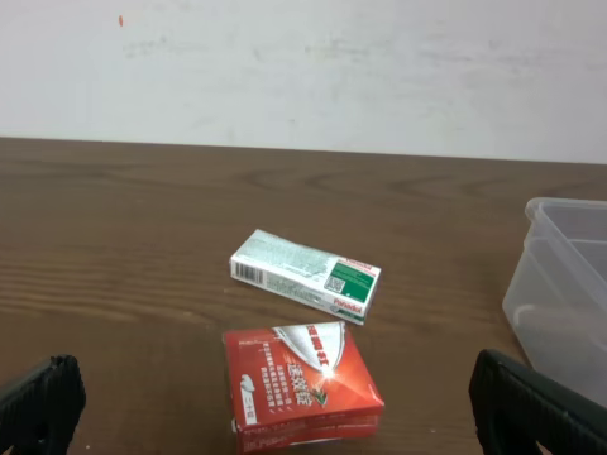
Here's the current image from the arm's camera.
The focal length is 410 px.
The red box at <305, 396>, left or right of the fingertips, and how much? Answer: Right by 22 mm
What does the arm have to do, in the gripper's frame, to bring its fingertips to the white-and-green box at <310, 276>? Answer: Right by 35 mm, down by 109 mm and forward by 210 mm
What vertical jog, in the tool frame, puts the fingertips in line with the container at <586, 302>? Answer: Down by 72 mm
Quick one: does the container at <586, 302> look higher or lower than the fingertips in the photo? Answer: Higher
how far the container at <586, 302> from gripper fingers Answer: About 237 mm
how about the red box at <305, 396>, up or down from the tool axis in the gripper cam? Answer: Down
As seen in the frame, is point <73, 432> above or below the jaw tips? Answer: Below
